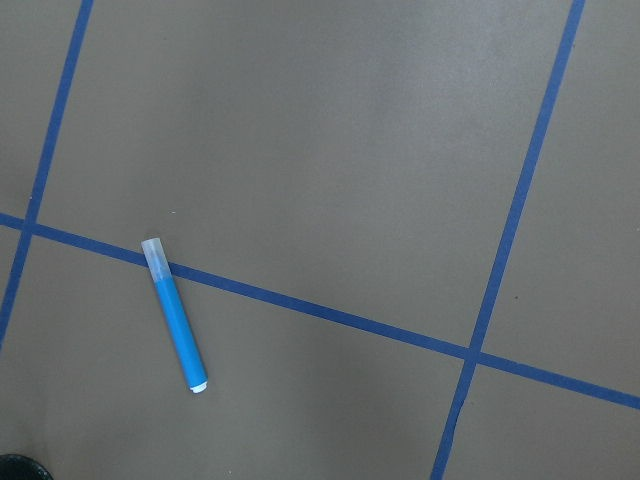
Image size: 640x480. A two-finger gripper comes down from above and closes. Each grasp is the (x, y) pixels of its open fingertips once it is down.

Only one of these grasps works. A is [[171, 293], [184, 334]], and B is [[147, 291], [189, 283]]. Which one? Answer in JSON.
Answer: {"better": "B", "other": "too_narrow"}

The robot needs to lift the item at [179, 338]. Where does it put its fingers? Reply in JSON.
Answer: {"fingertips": [[157, 320], [197, 306]]}

